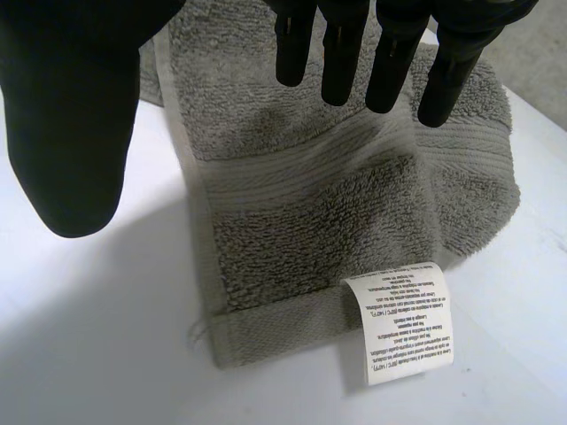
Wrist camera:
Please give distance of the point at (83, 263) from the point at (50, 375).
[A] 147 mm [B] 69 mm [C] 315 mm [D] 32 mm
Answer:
[B] 69 mm
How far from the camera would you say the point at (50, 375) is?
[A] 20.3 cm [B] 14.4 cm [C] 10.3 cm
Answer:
[A] 20.3 cm
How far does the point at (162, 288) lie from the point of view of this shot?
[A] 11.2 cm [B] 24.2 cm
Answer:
[B] 24.2 cm
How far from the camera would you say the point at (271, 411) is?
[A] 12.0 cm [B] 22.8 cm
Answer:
[B] 22.8 cm
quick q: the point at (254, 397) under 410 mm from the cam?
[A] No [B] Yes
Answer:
[B] Yes
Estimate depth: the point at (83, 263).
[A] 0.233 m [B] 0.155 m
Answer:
[A] 0.233 m
